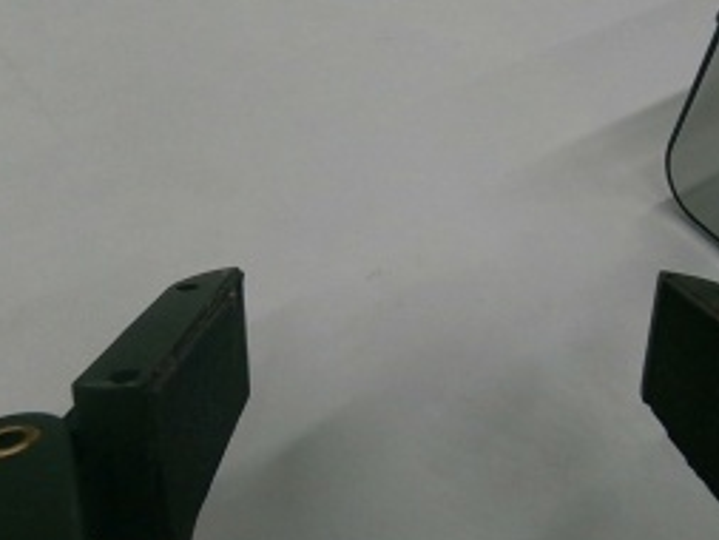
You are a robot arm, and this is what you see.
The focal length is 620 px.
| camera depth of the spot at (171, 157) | 16.3 cm |
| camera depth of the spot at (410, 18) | 20.3 cm |
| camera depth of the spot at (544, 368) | 12.4 cm |
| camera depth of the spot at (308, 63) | 18.8 cm |
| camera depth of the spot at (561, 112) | 17.2 cm |
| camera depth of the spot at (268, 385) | 12.3 cm |
